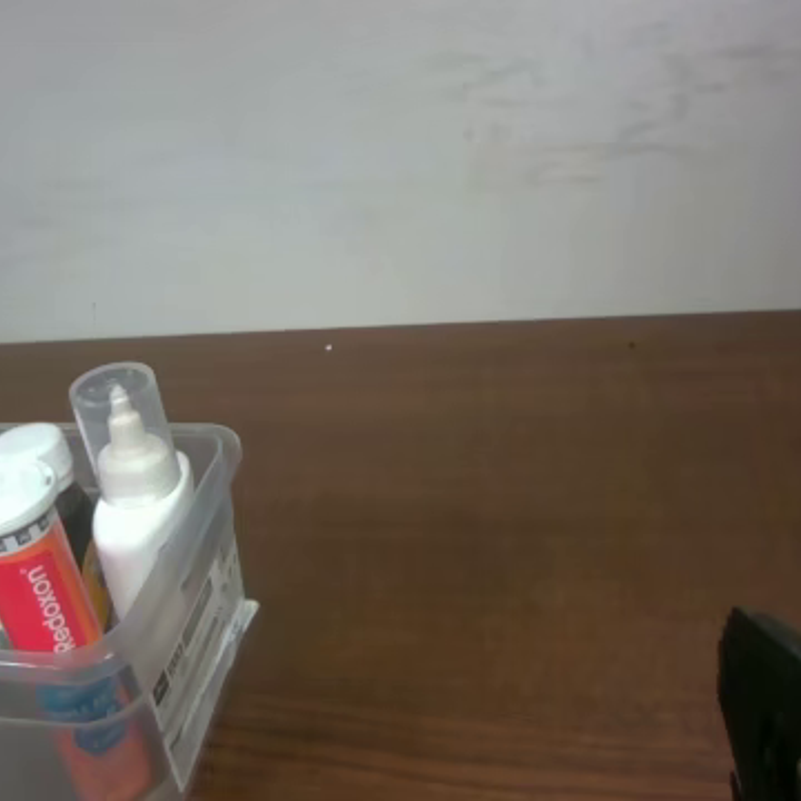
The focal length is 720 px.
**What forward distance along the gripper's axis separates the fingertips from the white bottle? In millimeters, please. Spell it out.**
One hundred fifty-five millimetres.

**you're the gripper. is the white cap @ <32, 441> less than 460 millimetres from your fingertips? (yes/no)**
Yes.

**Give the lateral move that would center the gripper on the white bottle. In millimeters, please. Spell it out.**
Sixty-two millimetres left.

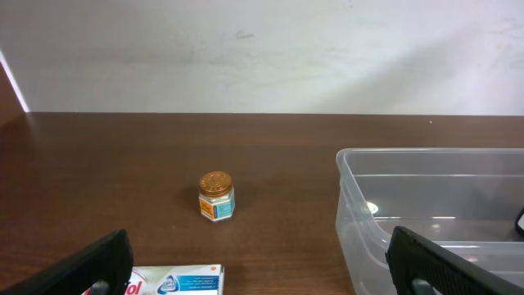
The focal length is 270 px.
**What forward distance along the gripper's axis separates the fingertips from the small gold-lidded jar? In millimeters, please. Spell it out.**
One hundred ninety-two millimetres.

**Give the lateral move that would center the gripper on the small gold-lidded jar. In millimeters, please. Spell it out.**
Fifty-five millimetres left.

